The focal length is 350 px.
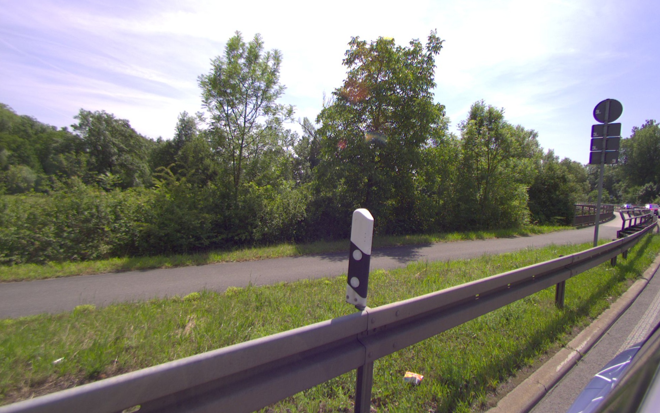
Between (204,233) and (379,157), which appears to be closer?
(204,233)

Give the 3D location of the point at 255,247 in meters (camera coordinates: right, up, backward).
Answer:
(-2.12, -1.12, -9.99)

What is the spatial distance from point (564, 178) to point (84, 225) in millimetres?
53622

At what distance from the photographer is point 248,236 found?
11.0m

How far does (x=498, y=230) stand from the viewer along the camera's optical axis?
47.6 feet

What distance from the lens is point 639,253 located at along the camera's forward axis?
9.66m

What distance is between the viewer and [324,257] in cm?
858

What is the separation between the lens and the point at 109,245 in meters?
8.57

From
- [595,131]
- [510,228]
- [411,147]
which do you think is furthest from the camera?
[510,228]

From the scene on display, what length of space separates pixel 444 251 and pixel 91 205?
936 centimetres

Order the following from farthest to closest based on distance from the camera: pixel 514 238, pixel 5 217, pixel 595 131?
1. pixel 514 238
2. pixel 595 131
3. pixel 5 217

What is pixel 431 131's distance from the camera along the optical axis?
1240 centimetres

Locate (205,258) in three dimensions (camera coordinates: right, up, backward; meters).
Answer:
(-2.89, -1.16, -8.13)

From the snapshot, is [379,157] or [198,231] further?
[379,157]

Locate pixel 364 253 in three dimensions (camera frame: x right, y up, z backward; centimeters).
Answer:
(91, -117, -912)

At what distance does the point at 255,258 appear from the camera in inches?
331

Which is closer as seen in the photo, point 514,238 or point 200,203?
point 200,203

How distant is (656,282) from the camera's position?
697 centimetres

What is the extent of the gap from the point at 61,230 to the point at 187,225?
117 inches

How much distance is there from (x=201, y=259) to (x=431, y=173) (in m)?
7.93

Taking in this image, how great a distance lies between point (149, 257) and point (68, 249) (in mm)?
1963

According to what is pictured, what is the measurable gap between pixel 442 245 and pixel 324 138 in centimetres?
483

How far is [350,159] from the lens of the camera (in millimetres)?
10977
